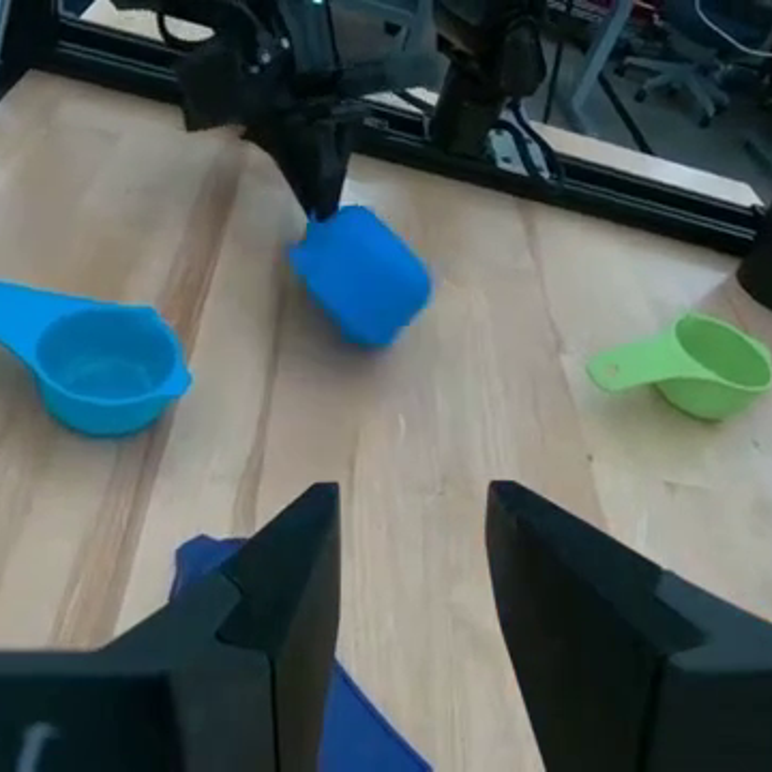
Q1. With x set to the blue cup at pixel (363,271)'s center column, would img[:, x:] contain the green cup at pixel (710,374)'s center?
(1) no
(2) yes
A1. (2) yes

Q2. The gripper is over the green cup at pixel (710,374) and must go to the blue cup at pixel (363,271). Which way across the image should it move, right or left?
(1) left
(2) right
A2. (1) left

